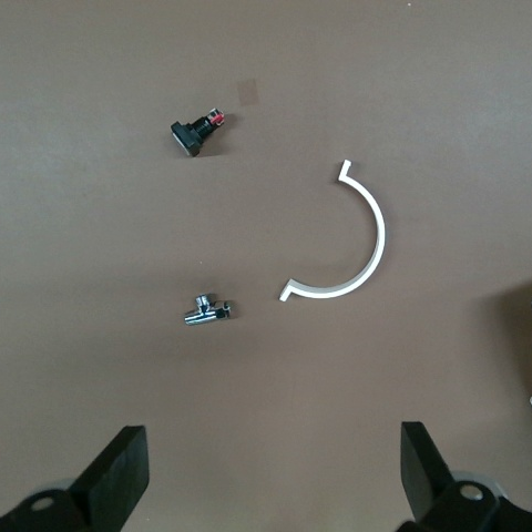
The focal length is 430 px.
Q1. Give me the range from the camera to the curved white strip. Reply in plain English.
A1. 0.556 m or so.

